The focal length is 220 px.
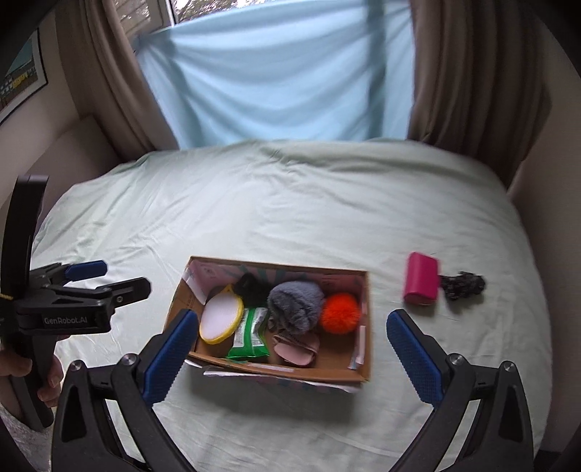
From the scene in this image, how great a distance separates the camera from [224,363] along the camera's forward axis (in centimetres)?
26.5

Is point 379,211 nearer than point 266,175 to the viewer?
Yes

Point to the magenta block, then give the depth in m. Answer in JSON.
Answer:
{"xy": [421, 278], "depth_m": 0.355}

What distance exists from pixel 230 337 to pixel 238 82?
0.97 m

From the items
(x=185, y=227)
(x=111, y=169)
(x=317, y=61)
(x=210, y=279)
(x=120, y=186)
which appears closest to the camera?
(x=210, y=279)

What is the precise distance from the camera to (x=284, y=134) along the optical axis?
94.7 centimetres

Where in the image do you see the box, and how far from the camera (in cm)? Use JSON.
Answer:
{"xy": [360, 359], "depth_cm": 26.3}

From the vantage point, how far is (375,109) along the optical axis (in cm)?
76.7

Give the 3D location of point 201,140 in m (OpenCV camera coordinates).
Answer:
(-0.479, -0.574, 1.032)

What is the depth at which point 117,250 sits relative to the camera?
1.838 ft

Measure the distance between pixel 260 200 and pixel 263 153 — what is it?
227mm

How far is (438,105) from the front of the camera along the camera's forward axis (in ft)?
1.60

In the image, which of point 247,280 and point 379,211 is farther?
point 379,211

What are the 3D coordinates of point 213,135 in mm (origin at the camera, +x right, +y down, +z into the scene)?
(-399, -575, 1001)

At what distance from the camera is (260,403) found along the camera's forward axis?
30.1 cm

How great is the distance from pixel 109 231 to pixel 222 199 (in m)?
0.48

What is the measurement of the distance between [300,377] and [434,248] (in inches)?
15.32

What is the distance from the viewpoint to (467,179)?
51.0 centimetres

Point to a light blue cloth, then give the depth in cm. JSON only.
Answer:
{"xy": [276, 73], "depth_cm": 70.8}

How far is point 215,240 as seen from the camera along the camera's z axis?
52.0 centimetres
